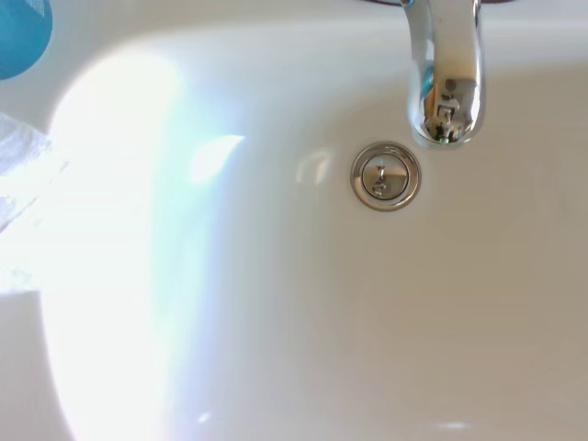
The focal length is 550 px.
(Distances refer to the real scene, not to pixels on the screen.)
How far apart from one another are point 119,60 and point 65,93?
34mm

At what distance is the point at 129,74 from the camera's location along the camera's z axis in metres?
0.31

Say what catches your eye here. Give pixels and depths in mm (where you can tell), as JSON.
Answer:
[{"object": "drain", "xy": [386, 175]}, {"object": "tissue", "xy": [18, 169], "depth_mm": 290}]

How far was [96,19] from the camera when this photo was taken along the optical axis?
303 mm

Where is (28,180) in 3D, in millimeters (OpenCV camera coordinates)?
(-144, -23, 292)

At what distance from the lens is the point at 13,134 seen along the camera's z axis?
29.3cm

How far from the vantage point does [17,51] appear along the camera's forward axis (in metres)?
0.29

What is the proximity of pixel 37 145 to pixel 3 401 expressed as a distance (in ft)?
0.45

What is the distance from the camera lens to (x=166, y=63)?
31.7 centimetres

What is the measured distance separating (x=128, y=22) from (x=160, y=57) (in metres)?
0.02

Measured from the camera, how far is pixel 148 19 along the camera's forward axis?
0.30m

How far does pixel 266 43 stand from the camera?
31.9 cm

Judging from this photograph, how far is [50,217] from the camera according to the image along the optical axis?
30.3 centimetres

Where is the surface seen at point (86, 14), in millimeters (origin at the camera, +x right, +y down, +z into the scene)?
(-117, -114, 303)

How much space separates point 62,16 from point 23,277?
14.2 cm
